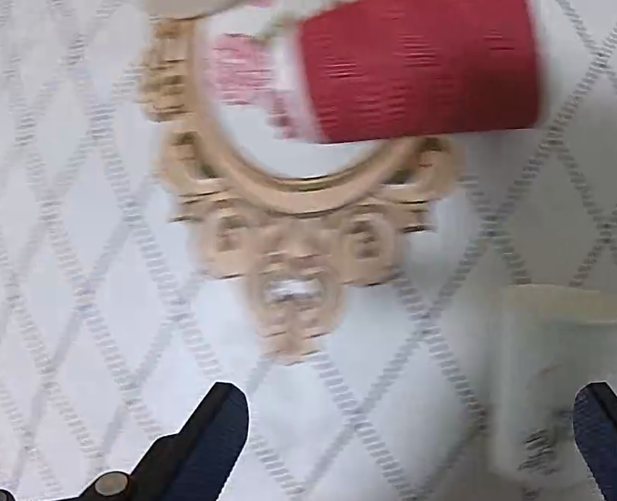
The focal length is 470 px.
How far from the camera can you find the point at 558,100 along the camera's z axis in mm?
239

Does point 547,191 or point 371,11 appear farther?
point 547,191

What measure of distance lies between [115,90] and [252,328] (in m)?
0.180

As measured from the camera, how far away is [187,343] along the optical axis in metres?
0.269

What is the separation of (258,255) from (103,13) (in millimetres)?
215

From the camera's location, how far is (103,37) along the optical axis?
11.21 inches

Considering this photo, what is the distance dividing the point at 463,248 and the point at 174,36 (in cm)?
22.6

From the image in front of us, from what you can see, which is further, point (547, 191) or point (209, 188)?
point (209, 188)

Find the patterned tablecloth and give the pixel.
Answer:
[100, 227]

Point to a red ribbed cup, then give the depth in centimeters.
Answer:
(417, 52), 18.4 centimeters

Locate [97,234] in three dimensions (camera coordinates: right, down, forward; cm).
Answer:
(-13.7, -1.0, 28.0)

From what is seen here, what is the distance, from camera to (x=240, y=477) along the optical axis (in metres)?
0.263

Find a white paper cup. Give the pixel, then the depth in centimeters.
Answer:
(548,372), 18.4 centimeters

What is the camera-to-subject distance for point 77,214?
0.283 metres

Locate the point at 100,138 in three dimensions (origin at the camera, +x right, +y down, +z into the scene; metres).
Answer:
(-0.140, -0.072, 0.282)

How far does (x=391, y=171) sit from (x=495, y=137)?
2.50 inches

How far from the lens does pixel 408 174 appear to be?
9.91 inches

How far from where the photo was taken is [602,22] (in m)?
0.234

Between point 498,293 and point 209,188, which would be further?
point 209,188

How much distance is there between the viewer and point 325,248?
0.258 metres
